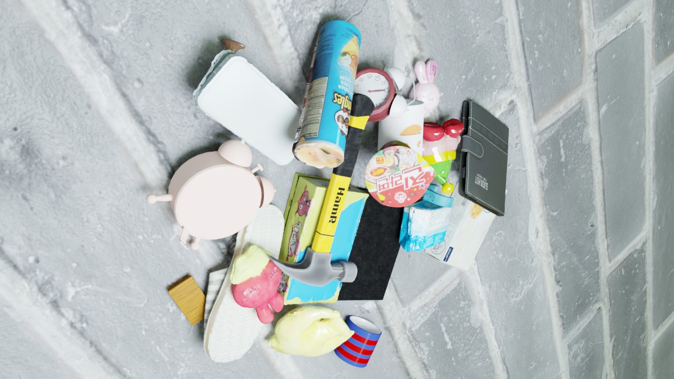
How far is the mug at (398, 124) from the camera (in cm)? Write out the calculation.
Edges: (419, 100), (419, 154)
True size ~ 9.8 cm
Size in the image = 154 - 100 = 54 px
Focal length ~ 480 px
Depth = focal length * true size / size in the image = 480 * 9.8 / 54 = 87.1 cm
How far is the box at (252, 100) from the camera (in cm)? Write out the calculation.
Edges: (196, 88), (294, 158)
True size ~ 17.8 cm
Size in the image = sqrt((294 - 196)**2 + (158 - 88)**2) = 120 px
Depth = focal length * true size / size in the image = 480 * 17.8 / 120 = 71.2 cm
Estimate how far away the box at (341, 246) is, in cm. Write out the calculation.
Edges: (322, 178), (289, 304)
True size ~ 23.3 cm
Size in the image = sqrt((322 - 289)**2 + (304 - 178)**2) = 130 px
Depth = focal length * true size / size in the image = 480 * 23.3 / 130 = 86.0 cm
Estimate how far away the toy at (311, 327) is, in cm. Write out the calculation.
Edges: (273, 328), (353, 334)
True size ~ 14.8 cm
Size in the image = sqrt((353 - 273)**2 + (334 - 328)**2) = 80 px
Depth = focal length * true size / size in the image = 480 * 14.8 / 80 = 88.8 cm
